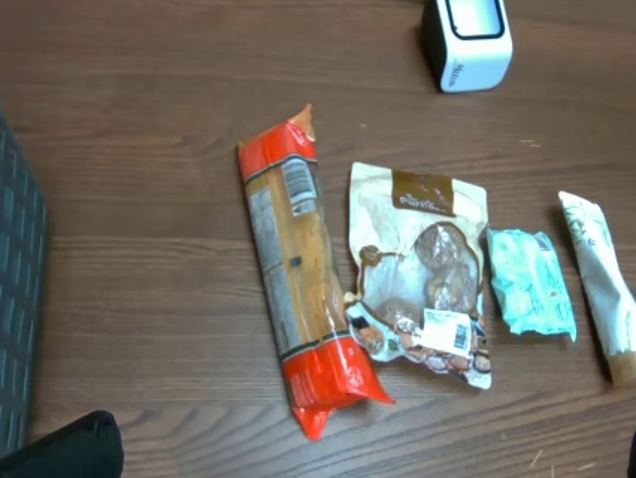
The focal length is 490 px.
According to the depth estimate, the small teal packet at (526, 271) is 0.492 meters from the camera.
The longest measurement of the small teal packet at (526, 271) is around 0.113 meters.
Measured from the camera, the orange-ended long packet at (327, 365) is 0.389 meters away.
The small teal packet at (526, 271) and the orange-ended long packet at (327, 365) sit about 0.231 meters from each other.
